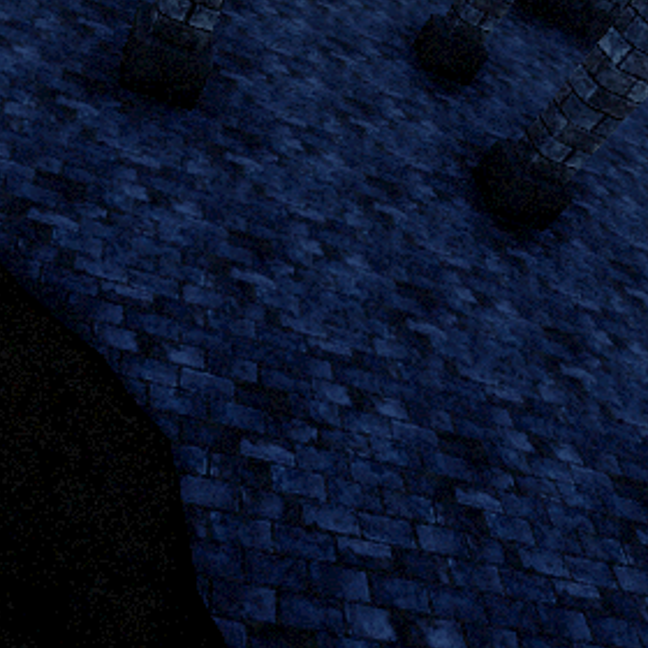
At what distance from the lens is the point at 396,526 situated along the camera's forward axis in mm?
4569

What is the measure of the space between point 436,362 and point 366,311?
0.64 meters

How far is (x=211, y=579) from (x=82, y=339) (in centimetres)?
157

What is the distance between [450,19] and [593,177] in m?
2.76

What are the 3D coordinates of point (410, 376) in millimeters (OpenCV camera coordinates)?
(578, 369, 5582)

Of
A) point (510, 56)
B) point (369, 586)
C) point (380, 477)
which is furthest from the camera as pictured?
point (510, 56)

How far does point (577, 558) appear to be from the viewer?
5.18 m

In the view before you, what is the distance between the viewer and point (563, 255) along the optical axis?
816cm

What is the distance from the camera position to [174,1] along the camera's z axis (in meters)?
5.89

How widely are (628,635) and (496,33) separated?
10430mm

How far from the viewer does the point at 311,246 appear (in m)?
6.07

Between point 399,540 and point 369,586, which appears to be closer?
point 369,586

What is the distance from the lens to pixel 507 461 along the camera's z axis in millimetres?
5485

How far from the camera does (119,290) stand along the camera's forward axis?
4.67m

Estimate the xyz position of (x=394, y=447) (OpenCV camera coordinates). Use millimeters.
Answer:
(412, 796, 5002)

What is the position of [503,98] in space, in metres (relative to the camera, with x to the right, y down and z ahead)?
(2.39, -3.16, 10.73)

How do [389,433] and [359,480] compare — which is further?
[389,433]

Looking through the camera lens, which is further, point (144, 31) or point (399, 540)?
point (144, 31)

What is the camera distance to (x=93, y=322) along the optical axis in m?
4.38

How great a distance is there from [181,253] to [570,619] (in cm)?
335

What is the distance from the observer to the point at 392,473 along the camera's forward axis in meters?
4.84

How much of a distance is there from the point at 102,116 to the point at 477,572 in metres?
4.34

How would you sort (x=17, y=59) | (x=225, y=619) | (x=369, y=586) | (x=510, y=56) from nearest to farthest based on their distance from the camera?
(x=225, y=619) → (x=369, y=586) → (x=17, y=59) → (x=510, y=56)
